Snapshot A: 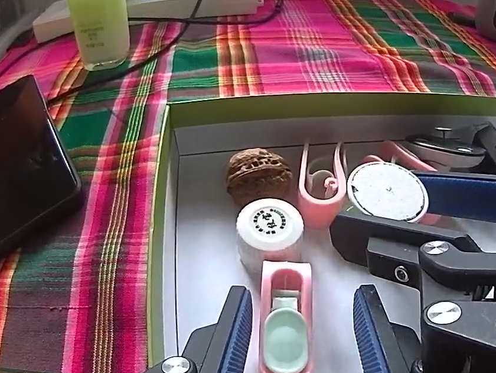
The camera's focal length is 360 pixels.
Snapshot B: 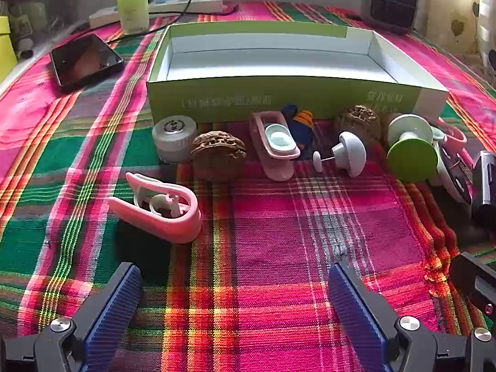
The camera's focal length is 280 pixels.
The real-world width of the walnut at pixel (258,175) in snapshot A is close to 2.9 cm.
